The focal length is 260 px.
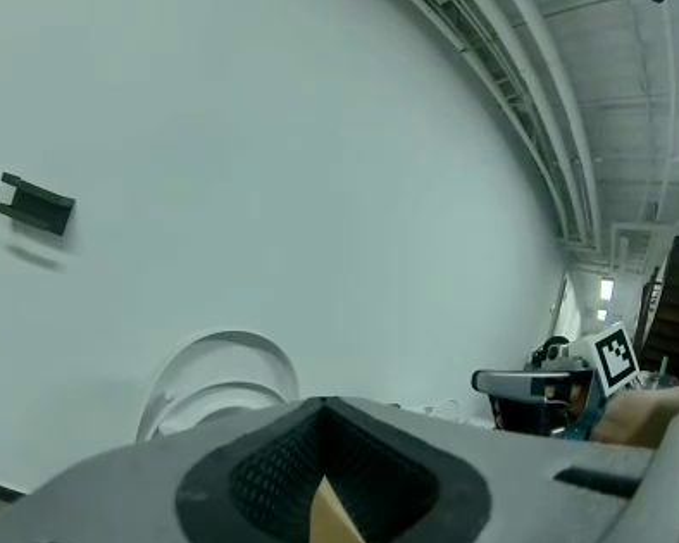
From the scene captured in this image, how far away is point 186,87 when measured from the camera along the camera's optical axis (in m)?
0.55

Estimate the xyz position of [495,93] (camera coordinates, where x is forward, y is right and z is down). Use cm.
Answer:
(125.3, 93.8, -104.0)

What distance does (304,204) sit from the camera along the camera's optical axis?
0.81 metres

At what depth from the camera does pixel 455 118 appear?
122.0 centimetres

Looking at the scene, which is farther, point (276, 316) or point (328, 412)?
point (276, 316)

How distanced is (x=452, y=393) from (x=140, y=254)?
1.82 metres

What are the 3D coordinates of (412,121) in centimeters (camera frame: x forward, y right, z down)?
(103.9, 32.9, -65.7)

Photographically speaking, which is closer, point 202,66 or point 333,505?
point 333,505

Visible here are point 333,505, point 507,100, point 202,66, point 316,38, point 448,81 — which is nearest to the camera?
point 333,505

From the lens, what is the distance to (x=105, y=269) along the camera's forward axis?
1.696ft

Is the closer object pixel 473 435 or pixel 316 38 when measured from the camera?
pixel 473 435

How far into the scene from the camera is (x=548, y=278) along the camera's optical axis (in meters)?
2.55

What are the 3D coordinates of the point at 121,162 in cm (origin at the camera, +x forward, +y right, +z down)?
(50.1, -54.6, -27.8)

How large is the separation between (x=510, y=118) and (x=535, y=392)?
1837mm

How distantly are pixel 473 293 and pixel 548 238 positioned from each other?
5.611 ft

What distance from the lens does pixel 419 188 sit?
3.641 ft

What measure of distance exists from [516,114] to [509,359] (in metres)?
2.01

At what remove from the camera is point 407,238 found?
1.10m

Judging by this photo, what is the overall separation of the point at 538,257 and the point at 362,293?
2227 mm

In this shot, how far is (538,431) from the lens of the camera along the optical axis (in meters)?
0.24

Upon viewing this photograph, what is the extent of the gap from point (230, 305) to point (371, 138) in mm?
781

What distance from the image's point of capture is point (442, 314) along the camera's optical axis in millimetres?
1336

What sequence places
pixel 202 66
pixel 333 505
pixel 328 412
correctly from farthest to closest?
1. pixel 202 66
2. pixel 333 505
3. pixel 328 412
